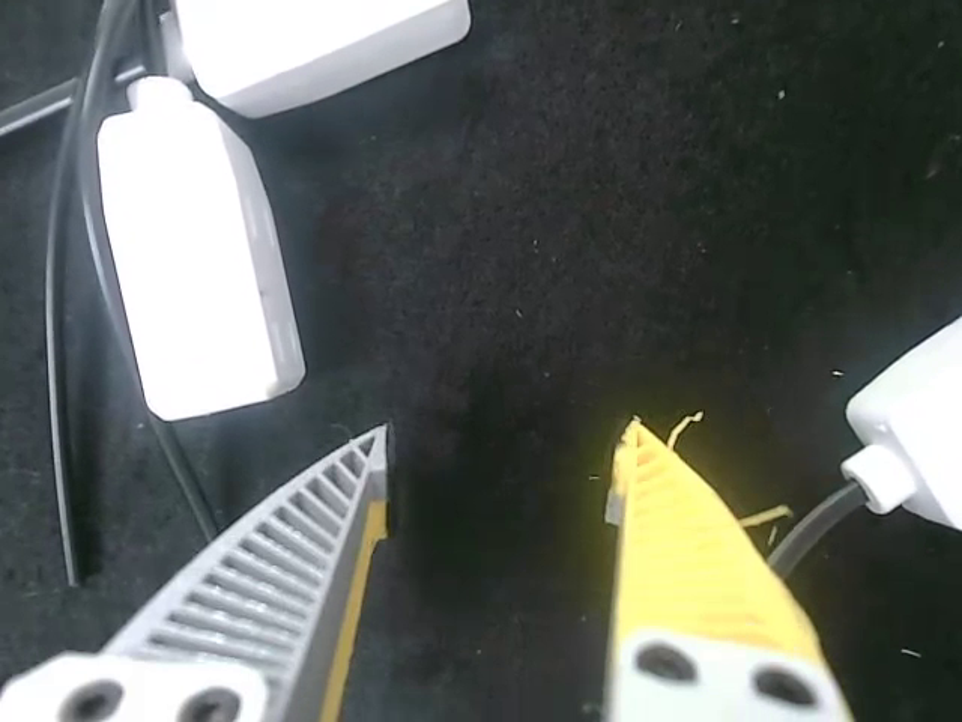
Prompt: For my lab report, what is the width of the white corded block?
A: 1.1 in
B: 0.4 in
C: 0.6 in
D: 0.2 in
Response: A

Prompt: Roughly how long would you say the white corded block is?
A: 2.3 in
B: 10.4 in
C: 22.2 in
D: 4.9 in
Response: A

Prompt: How far away does the white corded block sit from the point where this was shot?
A: 4.3 in
B: 13.4 in
C: 7.6 in
Response: A

